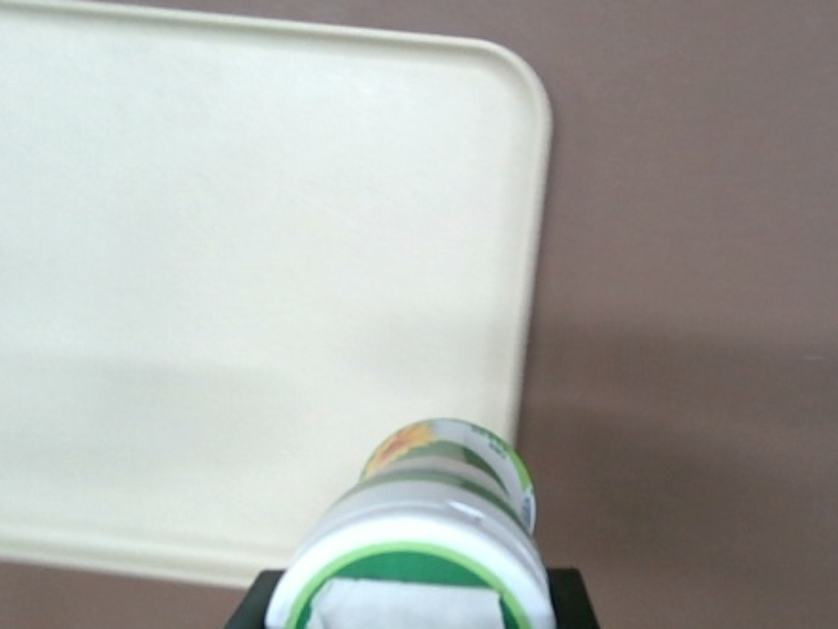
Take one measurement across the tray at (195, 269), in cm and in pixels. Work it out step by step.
Physical span ≈ 27.5 cm
Edge pixels: (149, 574), (207, 16)
Apparent span = √((207 - 149)² + (574 - 16)²) = 561 px
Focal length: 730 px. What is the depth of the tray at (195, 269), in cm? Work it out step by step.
Distance = focal length × physical span / apparent span = 730 × 27.5 / 561 = 35.8 cm
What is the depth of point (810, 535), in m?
0.361
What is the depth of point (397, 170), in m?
0.327
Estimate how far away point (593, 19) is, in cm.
31.1
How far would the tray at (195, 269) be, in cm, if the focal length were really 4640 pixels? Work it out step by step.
Distance = focal length × physical span / apparent span = 4640 × 27.5 / 561 = 227.5 cm
